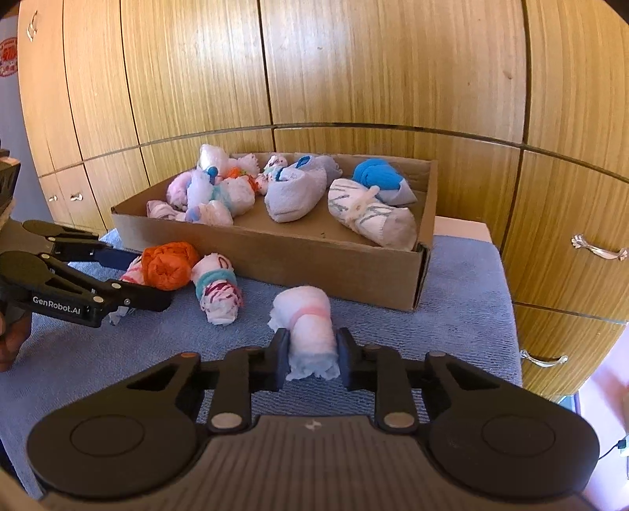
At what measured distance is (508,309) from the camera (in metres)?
0.168

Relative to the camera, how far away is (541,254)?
30.5 centimetres

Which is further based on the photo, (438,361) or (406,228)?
(406,228)

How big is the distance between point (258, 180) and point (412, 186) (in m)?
0.191

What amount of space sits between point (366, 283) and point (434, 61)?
0.867ft

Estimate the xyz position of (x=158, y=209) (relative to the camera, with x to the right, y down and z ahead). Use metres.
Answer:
(-0.165, -0.063, 0.281)

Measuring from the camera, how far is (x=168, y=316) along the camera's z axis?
194mm

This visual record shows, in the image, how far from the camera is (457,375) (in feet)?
0.243

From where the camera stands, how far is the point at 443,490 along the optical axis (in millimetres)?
36

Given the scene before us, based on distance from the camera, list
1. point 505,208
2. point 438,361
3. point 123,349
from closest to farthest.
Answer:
point 438,361, point 123,349, point 505,208

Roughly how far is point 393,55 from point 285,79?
14.0 cm

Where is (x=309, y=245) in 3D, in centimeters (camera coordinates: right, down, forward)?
(0.0, -1.3, 17.8)

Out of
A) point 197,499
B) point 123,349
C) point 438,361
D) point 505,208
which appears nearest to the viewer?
point 197,499

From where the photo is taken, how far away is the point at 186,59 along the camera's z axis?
1.101ft

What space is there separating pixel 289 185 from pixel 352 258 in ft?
0.416

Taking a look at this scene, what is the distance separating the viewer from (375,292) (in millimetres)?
180

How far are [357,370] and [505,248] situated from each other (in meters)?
0.350

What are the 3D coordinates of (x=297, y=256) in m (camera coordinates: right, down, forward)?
(-0.008, -0.007, 0.188)

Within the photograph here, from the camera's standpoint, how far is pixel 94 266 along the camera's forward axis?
0.816ft

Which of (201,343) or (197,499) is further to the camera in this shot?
(201,343)

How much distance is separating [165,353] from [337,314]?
0.116m

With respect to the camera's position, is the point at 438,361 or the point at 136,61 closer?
the point at 438,361

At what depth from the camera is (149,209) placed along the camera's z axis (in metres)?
0.287
